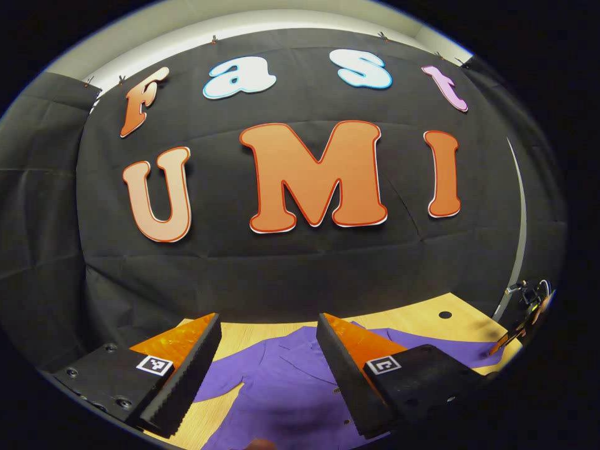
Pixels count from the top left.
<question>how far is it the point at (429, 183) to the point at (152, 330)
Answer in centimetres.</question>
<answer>125.0 centimeters</answer>
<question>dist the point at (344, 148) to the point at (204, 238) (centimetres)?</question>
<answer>49.5 centimeters</answer>
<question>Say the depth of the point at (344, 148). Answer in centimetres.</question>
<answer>48.0 centimeters</answer>
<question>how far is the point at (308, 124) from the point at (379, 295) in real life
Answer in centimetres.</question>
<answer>66.4 centimeters</answer>
